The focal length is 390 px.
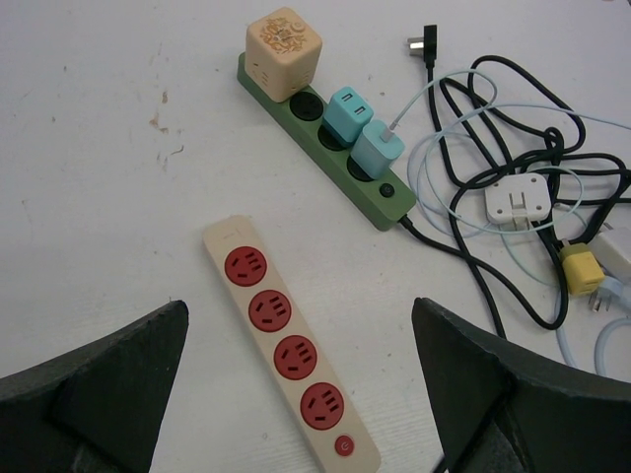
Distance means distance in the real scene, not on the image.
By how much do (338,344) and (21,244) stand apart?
0.968ft

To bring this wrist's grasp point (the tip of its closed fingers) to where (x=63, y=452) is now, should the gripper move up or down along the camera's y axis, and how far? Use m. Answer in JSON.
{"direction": "down", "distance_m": 0.017}

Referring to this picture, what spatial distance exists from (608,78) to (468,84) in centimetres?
27.0

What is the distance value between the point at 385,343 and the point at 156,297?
21.7 cm

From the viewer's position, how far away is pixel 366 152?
37.2cm

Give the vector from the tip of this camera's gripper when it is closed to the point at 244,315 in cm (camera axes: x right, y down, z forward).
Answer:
(-5.8, 4.0, 17.6)

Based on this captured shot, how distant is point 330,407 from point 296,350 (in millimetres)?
54

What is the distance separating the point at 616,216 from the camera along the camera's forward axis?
49.5cm

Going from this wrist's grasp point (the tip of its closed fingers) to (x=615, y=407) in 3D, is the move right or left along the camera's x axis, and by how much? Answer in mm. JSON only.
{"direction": "right", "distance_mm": 46}

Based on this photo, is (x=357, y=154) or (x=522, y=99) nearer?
(x=357, y=154)

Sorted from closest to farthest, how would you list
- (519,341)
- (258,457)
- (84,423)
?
(84,423) → (258,457) → (519,341)

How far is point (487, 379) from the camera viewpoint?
0.084 meters

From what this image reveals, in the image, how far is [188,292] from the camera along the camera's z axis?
348mm

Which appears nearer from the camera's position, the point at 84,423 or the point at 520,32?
the point at 84,423

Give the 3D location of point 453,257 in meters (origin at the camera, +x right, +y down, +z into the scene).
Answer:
(0.144, 0.020, 0.421)

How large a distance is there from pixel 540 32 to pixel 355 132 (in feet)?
1.418

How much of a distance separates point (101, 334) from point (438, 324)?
30.7 centimetres

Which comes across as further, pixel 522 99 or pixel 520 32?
pixel 520 32

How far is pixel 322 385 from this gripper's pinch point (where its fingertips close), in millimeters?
195

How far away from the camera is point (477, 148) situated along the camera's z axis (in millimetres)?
479

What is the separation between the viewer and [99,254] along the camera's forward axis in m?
0.342

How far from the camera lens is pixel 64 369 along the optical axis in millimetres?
83

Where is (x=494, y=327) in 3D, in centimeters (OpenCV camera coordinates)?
(18.3, 9.3, 40.4)

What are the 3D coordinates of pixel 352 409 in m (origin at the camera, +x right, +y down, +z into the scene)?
(0.026, 0.142, 0.320)

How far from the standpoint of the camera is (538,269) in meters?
0.441

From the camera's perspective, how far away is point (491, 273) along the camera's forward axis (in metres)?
0.410

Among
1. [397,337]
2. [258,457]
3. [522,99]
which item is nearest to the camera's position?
[258,457]
